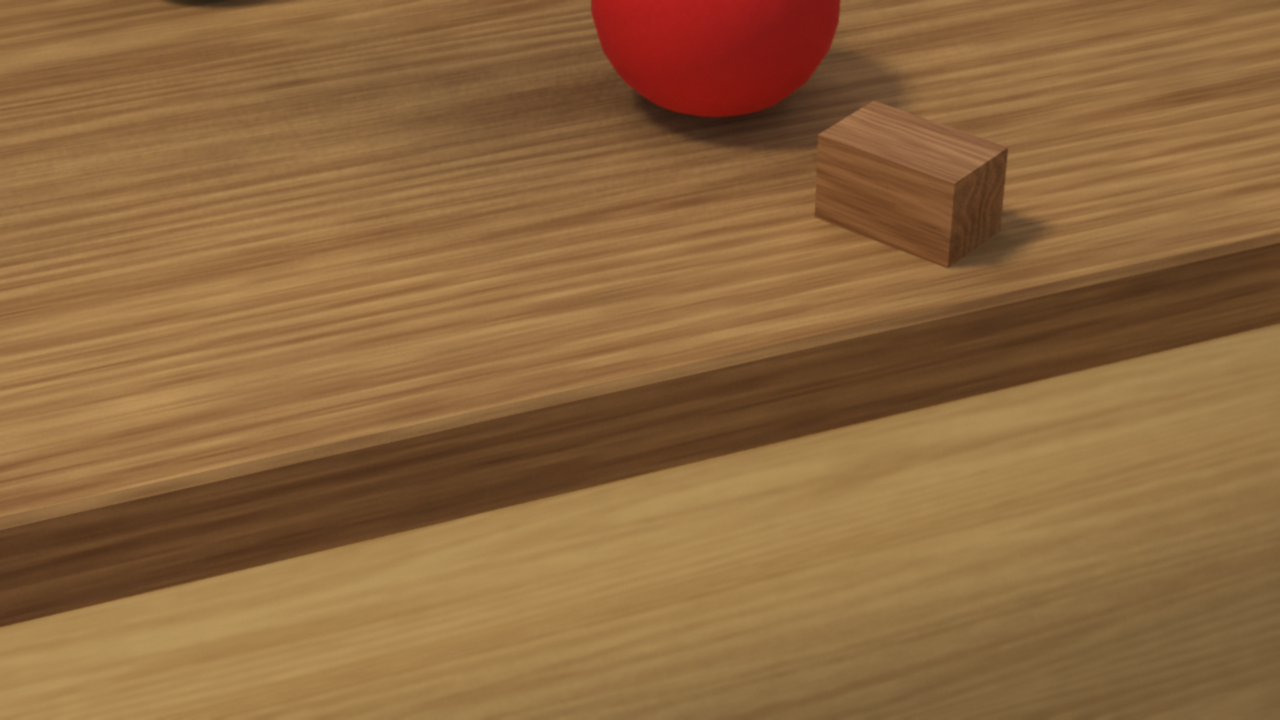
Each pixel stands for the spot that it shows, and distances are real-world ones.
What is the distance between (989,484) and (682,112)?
119.1cm

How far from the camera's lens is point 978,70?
69.4 centimetres

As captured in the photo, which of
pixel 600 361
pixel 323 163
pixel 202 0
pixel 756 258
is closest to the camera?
pixel 600 361

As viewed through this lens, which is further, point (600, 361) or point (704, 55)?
point (704, 55)

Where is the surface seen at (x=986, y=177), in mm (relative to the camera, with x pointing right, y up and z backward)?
(89, 47, -596)

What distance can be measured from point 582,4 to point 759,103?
0.351ft

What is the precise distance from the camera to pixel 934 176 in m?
0.587

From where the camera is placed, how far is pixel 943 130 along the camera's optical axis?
60.8 cm

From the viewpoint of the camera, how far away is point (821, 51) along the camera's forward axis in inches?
25.59

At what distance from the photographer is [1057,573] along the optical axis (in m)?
1.714

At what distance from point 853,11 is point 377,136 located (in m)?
0.165

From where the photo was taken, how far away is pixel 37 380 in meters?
0.554

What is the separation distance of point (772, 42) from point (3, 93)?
0.229m

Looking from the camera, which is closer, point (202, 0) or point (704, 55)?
point (704, 55)

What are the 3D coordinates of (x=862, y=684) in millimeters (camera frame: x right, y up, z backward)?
(155, -225, -1610)

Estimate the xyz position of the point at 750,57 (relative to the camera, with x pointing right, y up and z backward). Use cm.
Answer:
(3.0, 8.3, -63.3)

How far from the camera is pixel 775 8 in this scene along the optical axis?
2.065 ft

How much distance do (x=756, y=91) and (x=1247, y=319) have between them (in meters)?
0.147

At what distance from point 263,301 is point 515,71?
14.3cm

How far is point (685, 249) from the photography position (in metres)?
0.605

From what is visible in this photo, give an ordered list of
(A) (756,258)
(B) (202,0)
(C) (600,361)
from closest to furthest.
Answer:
(C) (600,361), (A) (756,258), (B) (202,0)

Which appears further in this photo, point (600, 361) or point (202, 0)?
point (202, 0)

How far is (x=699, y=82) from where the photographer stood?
638 millimetres
